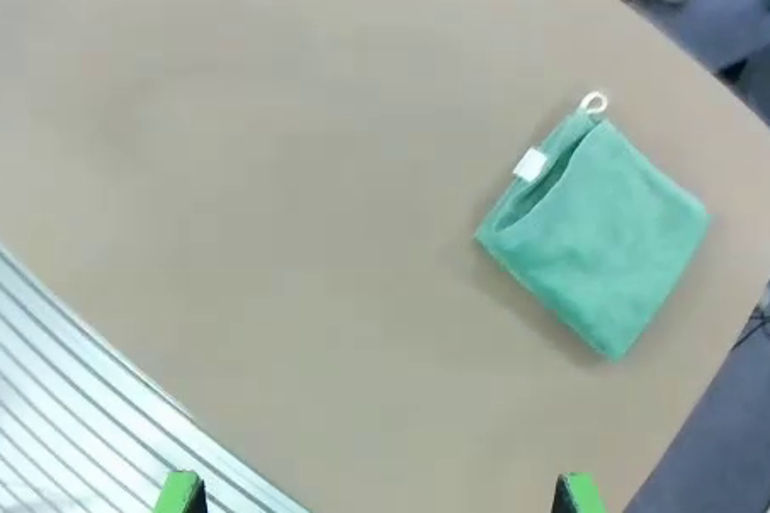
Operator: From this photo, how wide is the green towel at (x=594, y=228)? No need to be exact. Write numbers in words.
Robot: One hundred eighty-five millimetres
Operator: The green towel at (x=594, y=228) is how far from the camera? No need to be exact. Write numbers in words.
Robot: Five hundred twenty-six millimetres
